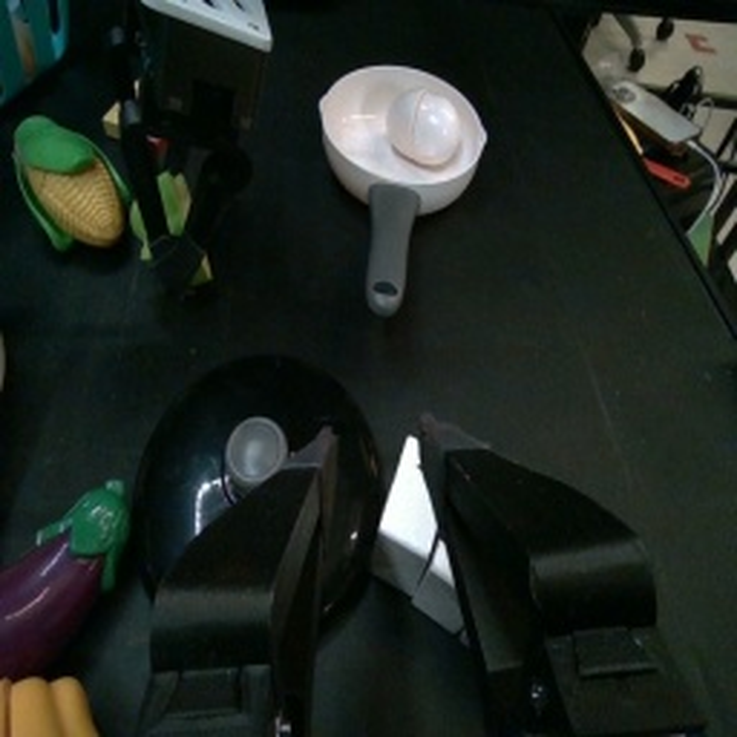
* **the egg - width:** 5.0 cm
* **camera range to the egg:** 32.3 cm
